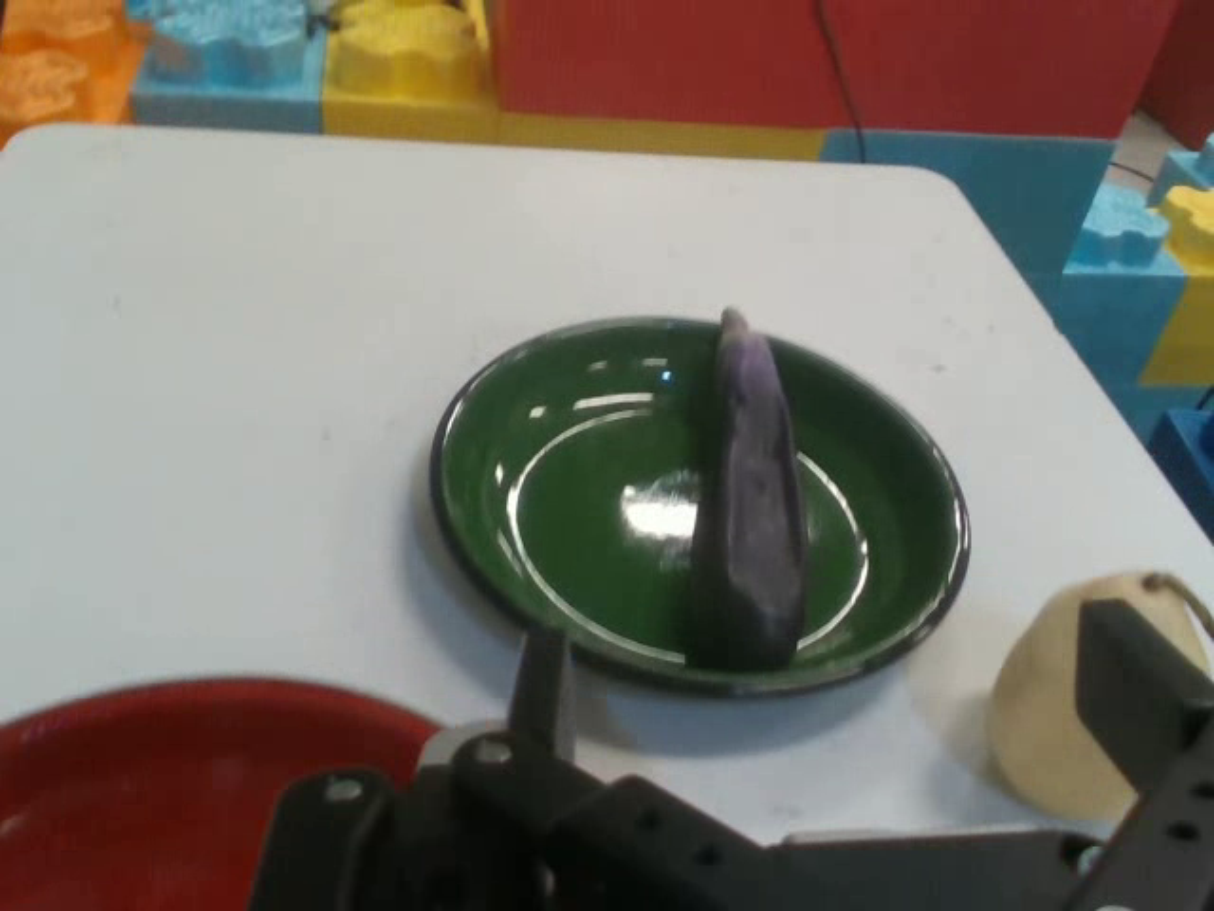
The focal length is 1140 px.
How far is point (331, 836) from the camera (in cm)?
11.3
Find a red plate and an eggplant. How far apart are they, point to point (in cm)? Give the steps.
Red plate: at (173, 779), depth ≈ 36.1 cm
Eggplant: at (752, 494), depth ≈ 46.4 cm
Gap in the image plane ≈ 21.2 cm
Depth gap = 46.4 − 36.1 = 10.3 cm
Distance = √(gap in the image plane² + depth gap²) = √(21.2² + 10.3²) = 23.6 cm
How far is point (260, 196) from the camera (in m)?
0.66
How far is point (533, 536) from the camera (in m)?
0.48
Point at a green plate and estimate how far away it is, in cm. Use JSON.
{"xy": [532, 456], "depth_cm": 51.1}
